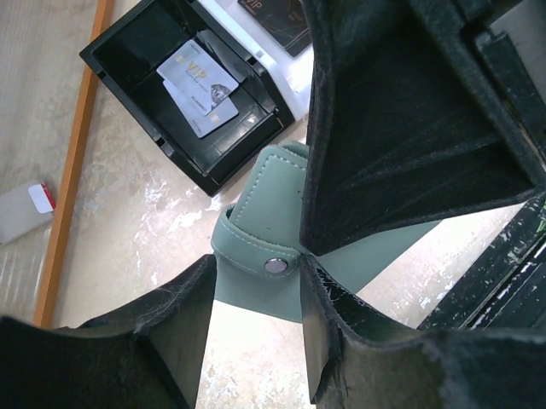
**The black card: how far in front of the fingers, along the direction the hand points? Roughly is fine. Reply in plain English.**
Roughly 0.34m ahead of the tips.

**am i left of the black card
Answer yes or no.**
yes

